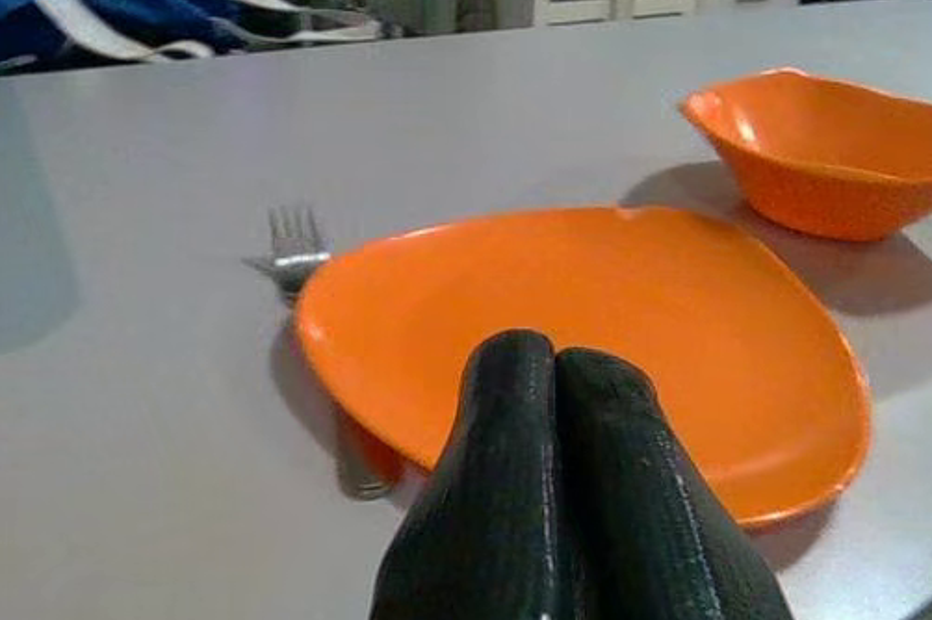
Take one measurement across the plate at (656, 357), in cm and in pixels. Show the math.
Actual size ≈ 22.8 cm
Edges: (303, 293), (867, 395)
Apparent size = √((867 - 303)² + (395 - 293)²) = 573 px
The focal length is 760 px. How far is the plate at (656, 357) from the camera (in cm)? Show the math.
Distance = focal length · actual size / apparent size = 760 · 22.8 / 573 = 30.2 cm
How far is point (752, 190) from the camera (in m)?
0.418
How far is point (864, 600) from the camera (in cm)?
22.0
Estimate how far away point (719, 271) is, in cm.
36.7
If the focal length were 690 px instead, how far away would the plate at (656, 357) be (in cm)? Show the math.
Distance = focal length · actual size / apparent size = 690 · 22.8 / 573 = 27.5 cm
